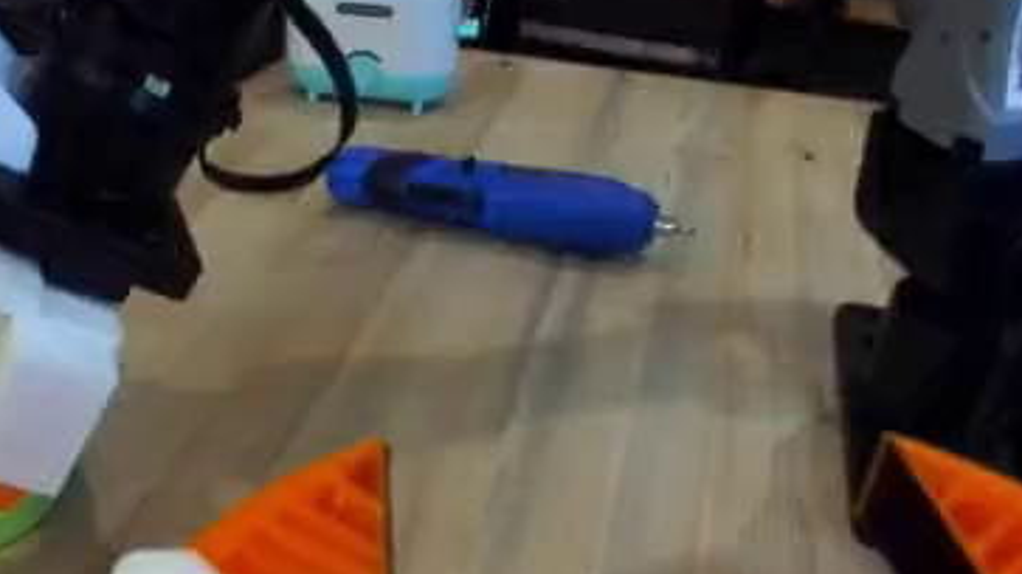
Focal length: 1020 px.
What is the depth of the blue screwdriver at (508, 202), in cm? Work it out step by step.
Physical size ~ 4.0 cm
Opposite edges: (501, 237), (516, 168)
Size in the image = sqrt((516 - 501)**2 + (237 - 168)**2) = 71 px
Depth = focal length * physical size / size in the image = 1020 * 4.0 / 71 = 57.5 cm
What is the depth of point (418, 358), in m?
0.522
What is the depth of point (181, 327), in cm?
53.8
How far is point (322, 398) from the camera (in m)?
0.491
